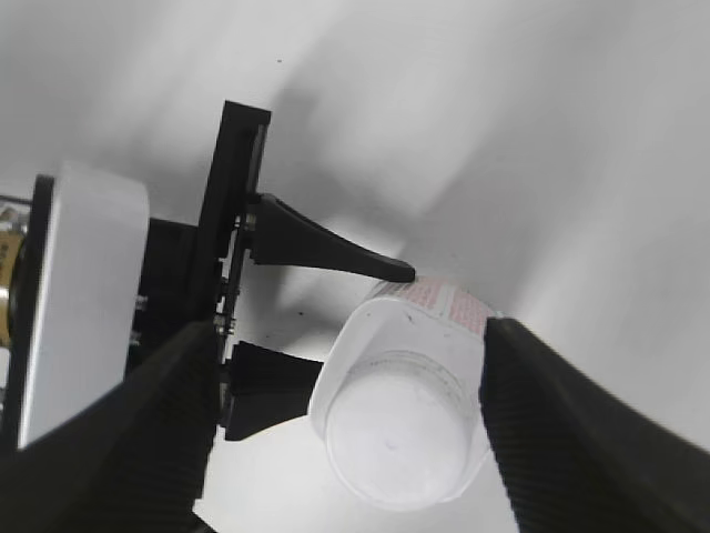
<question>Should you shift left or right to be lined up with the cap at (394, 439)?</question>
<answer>right</answer>
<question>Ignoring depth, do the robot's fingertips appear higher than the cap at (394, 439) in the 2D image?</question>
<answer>yes</answer>
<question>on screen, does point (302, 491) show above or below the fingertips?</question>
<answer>below</answer>
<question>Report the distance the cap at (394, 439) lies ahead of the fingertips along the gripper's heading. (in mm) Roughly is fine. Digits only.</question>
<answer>8</answer>
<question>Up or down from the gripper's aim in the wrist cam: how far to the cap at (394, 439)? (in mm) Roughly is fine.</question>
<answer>30 down</answer>
